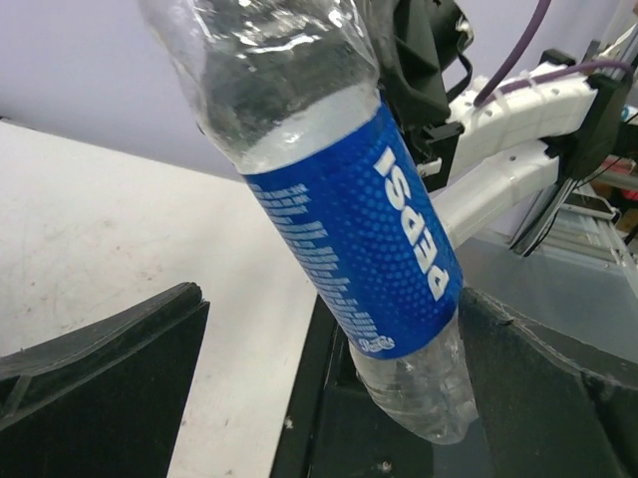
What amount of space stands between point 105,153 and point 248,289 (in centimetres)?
39.2

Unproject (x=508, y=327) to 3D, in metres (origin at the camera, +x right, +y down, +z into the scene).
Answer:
(0.045, 0.021, 0.099)

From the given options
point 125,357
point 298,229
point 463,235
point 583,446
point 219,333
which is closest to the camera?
point 583,446

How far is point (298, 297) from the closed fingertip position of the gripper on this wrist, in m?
0.45

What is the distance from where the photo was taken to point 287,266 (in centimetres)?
63.7

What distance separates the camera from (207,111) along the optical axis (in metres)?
0.11

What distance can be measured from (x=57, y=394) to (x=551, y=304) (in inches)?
29.11

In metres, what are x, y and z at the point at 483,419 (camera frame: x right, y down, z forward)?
(0.046, 0.051, 0.117)

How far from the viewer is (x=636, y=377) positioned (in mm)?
68

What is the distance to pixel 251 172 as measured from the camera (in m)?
0.12

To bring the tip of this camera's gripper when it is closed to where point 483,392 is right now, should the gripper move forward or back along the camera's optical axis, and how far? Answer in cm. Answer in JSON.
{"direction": "back", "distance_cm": 3.2}

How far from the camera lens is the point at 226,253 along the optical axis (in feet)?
2.09

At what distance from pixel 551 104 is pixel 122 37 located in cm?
65.0

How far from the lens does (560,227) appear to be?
0.87m

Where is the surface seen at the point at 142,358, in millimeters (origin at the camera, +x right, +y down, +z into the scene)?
(-43, 29, 106)

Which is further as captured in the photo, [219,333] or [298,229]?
[219,333]

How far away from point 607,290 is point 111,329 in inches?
33.13

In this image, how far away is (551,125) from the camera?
41.2 centimetres

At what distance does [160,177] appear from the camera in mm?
744

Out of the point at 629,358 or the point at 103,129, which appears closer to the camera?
the point at 629,358

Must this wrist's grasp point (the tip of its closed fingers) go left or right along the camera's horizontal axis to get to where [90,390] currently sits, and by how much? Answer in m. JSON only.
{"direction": "left", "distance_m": 0.048}

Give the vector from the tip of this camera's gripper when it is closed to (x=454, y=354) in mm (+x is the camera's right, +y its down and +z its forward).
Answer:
(46, 23, 5)

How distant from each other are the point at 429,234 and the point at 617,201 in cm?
136.9

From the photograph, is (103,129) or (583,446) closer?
(583,446)

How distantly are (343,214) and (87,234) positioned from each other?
59.3cm

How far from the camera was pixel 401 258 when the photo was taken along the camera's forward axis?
0.13m

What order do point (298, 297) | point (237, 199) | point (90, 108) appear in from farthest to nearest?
point (90, 108)
point (237, 199)
point (298, 297)
